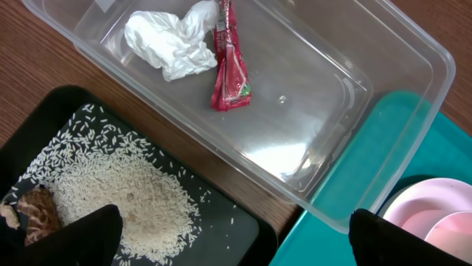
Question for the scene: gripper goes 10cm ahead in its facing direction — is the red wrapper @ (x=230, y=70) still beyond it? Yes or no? yes
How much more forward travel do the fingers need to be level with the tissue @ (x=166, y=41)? 16.4cm
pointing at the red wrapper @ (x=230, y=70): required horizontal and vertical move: left by 0.6cm, up by 2.1cm
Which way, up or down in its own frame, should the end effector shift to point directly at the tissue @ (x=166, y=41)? up
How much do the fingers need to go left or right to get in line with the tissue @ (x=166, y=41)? left by 6.4cm
